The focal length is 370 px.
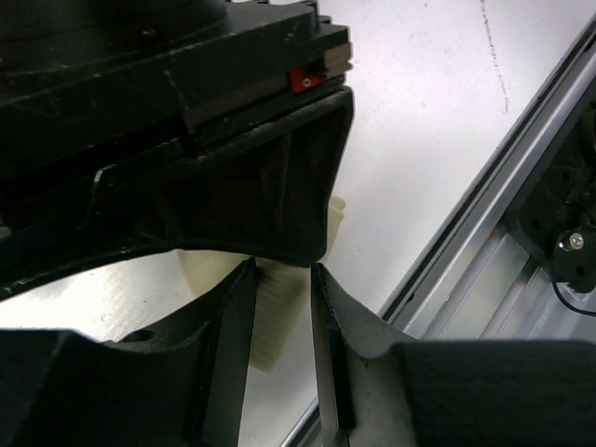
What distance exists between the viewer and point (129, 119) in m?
0.062

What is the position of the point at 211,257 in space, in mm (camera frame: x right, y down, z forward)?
(-38, 14, 162)

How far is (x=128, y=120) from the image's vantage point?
62 millimetres

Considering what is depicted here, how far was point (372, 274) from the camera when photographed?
190 millimetres

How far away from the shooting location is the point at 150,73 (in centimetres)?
6.1

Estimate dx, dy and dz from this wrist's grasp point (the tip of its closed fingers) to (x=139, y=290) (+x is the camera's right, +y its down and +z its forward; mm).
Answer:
(-63, 10, 10)

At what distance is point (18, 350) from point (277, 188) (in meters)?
0.086

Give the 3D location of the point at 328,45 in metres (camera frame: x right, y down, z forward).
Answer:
(0.007, -0.042, 0.083)

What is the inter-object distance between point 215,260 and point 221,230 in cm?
5.7

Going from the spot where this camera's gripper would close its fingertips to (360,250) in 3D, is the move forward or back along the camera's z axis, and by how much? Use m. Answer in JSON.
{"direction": "forward", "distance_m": 0.040}

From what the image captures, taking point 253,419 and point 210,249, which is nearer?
point 210,249

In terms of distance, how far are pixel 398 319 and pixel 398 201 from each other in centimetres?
6.3

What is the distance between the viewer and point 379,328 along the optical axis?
0.082m

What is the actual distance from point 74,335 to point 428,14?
0.255 meters

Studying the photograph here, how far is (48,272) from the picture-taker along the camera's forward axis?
0.238ft

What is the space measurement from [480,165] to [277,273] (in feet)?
0.469

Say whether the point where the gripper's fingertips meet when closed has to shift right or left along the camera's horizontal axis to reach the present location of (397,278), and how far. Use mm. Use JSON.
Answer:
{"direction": "right", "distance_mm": 59}

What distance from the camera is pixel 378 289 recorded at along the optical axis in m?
0.190

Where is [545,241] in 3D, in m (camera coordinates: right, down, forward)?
(0.144, 0.009, 0.209)

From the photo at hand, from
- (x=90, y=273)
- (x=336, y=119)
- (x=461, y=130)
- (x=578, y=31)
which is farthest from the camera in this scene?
(x=578, y=31)

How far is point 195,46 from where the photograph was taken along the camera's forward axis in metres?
0.064

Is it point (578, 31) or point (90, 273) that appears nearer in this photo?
point (90, 273)

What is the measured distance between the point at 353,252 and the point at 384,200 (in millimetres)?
34

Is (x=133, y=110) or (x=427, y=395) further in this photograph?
(x=133, y=110)

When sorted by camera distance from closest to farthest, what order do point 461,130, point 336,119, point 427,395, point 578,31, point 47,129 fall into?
point 427,395 < point 47,129 < point 336,119 < point 461,130 < point 578,31

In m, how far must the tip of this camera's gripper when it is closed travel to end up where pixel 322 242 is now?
0.020

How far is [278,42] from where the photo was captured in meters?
0.075
